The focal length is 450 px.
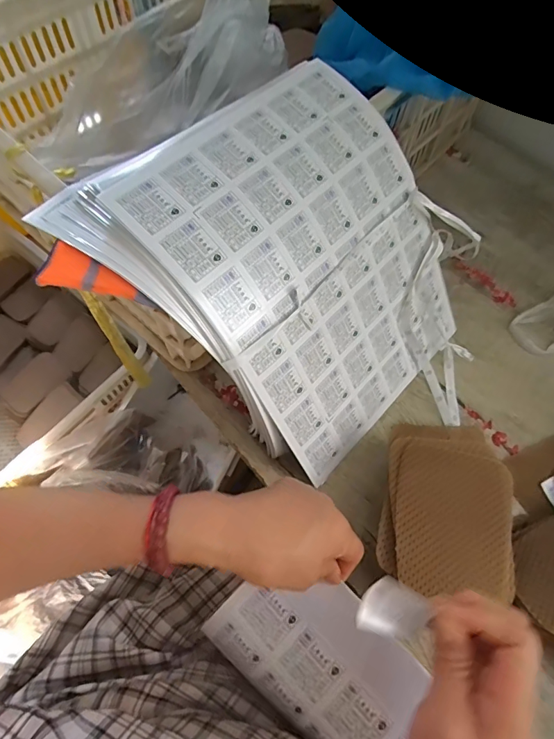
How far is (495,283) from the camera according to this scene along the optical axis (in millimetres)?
572

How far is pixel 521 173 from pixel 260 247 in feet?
1.759

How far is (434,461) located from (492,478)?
0.167 ft

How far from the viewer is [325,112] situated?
0.397 metres

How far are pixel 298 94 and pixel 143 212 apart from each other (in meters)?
0.190

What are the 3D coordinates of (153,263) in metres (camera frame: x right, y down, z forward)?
(-0.088, -0.076, 0.321)

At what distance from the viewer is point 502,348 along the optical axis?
1.737 feet

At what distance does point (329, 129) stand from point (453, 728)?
43.3 cm

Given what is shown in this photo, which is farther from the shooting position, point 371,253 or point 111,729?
point 371,253

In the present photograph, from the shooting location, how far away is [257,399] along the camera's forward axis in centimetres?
37.3

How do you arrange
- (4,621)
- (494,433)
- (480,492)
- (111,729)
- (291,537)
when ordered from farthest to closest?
(4,621)
(494,433)
(480,492)
(291,537)
(111,729)

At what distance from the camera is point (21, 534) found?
0.291 meters

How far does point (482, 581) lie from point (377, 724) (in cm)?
13.0

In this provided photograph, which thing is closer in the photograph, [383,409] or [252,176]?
[252,176]

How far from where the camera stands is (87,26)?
1.918 ft

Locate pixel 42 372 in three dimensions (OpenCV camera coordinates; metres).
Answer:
(-0.519, 0.007, 0.988)

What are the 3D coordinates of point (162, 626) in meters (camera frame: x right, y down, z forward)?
(-0.100, 0.225, 0.393)

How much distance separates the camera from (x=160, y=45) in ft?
1.918

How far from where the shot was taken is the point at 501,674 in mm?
244

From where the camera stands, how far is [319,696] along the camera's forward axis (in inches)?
12.80

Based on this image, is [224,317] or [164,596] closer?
[224,317]

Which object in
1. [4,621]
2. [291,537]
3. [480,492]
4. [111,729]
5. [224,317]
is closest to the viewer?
[111,729]

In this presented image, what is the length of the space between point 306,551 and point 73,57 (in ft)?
2.234
